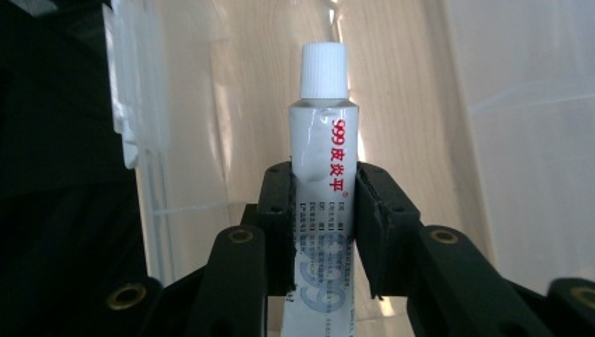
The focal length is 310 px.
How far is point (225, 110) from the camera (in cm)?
21.9
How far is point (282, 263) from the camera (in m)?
0.079
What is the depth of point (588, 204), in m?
0.209
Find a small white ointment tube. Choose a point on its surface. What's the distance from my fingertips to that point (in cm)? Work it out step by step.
Where the fingertips would meet: at (321, 186), depth ≈ 11.2 cm
Small white ointment tube: at (323, 190), depth ≈ 9.0 cm
Ahead = object depth − fingertip depth = 9.0 − 11.2 = -2.2 cm
Right of the fingertips ≈ -0.1 cm
Down from the fingertips ≈ 0.0 cm
Distance = √(ahead² + right² + down²) = √((-2.2)² + (-0.1)² + 0.0²) = 2.2 cm
